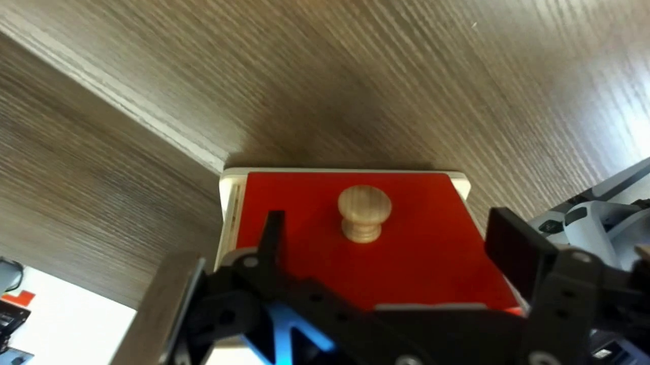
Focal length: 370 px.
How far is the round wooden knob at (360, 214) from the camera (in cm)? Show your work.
Physical size ≈ 2.2 cm
Opposite edges: (343, 217), (391, 209)
Apparent size = √((391 − 343)² + (217 − 209)²) = 49 px
Depth = focal length × physical size / apparent size = 370 × 2.2 / 49 = 16.6 cm
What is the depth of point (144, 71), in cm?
19.2
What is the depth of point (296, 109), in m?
0.21
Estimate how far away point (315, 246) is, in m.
0.17
